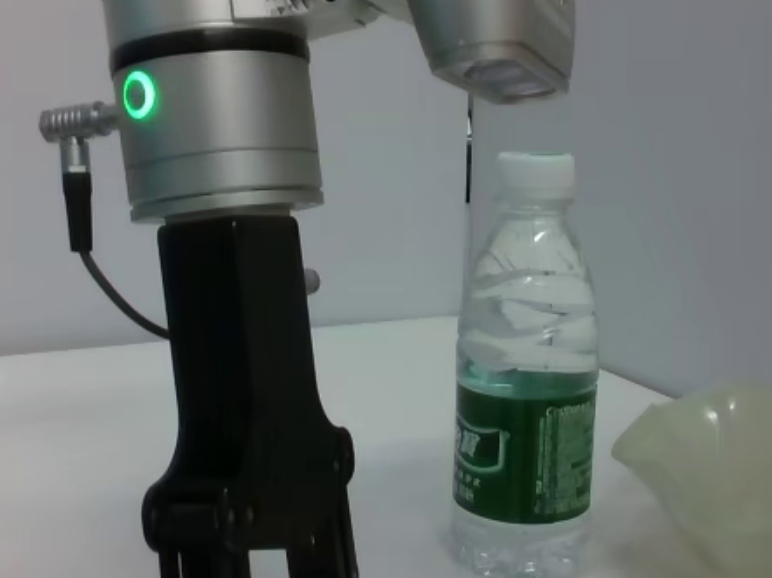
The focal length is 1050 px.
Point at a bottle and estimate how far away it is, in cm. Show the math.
Position in the image: (530, 320)
Opposite edges: (459, 366), (597, 370)
Size in the image = √((597 - 459)² + (370 - 366)²) = 138 px
Real size ≈ 5.6 cm
Distance = focal length × real size / size in the image = 1050 × 5.6 / 138 = 42.6 cm
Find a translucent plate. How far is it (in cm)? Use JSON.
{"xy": [739, 463], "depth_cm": 51.0}
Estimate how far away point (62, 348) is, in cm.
81.5
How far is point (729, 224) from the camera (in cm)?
65.6
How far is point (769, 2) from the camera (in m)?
0.614
